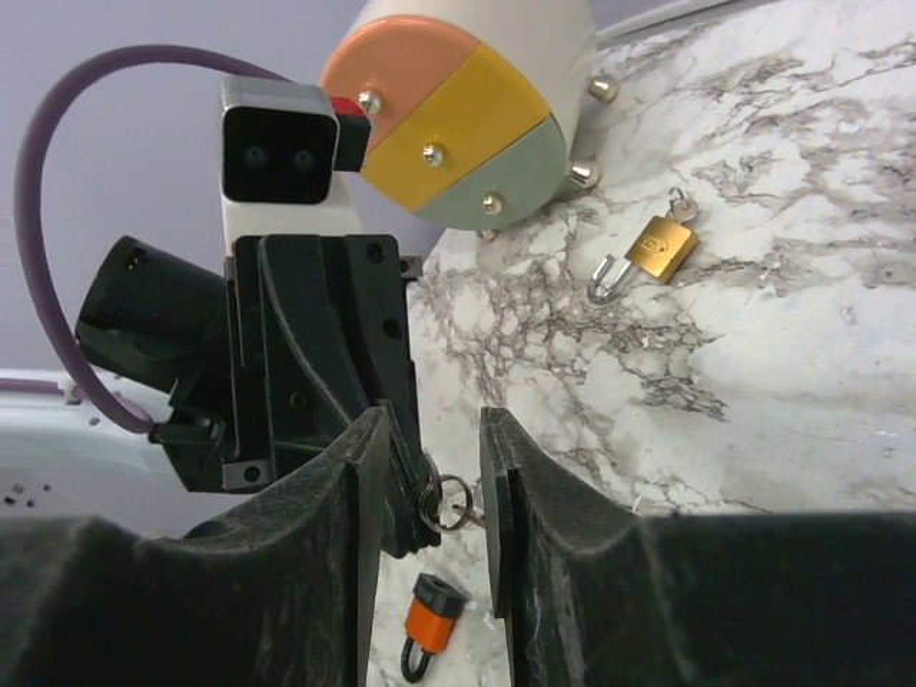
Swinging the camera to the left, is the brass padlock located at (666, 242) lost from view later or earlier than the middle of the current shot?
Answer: earlier
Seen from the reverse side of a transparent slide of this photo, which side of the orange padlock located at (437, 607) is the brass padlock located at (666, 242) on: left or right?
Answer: left
